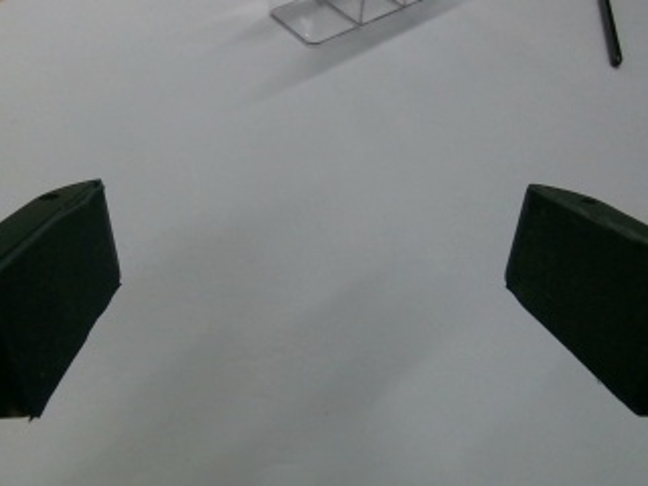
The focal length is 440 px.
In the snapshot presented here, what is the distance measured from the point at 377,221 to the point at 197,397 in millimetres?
119

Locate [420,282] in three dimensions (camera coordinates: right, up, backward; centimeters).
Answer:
(4.4, -1.8, -20.6)

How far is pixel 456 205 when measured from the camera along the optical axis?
23.2cm

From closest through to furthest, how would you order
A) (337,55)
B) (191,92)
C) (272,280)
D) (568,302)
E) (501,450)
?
(568,302)
(501,450)
(272,280)
(191,92)
(337,55)

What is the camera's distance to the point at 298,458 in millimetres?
162

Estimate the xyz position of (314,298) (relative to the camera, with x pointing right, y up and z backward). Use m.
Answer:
(-0.005, -0.025, -0.199)

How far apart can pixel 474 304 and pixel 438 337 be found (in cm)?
2.4

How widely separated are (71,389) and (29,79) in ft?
0.738

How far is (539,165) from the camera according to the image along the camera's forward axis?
25.0 centimetres

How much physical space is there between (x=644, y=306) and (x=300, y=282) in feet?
0.479

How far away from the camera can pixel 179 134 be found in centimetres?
25.5

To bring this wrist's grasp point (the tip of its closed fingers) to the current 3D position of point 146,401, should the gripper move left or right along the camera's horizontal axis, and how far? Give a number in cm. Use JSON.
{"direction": "left", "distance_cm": 6.6}

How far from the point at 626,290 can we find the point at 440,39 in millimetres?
289

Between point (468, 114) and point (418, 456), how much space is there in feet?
0.646

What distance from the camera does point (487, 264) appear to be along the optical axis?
213 mm

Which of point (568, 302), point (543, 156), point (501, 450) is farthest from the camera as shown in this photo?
point (543, 156)

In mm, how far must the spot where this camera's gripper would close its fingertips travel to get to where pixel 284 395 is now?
94

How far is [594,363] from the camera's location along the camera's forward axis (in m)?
0.079

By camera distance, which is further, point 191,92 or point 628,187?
point 191,92

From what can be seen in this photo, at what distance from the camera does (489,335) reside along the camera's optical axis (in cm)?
19.3

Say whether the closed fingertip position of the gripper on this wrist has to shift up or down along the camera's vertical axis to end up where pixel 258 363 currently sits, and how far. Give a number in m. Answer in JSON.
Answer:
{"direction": "down", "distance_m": 0.055}

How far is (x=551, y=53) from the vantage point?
0.309m

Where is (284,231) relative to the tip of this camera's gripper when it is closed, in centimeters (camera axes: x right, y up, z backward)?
(-1.6, 0.1, -11.1)

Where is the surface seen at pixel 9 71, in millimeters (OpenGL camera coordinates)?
(-218, 119, -285)

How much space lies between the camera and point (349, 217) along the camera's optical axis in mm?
225

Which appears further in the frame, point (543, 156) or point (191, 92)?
point (191, 92)
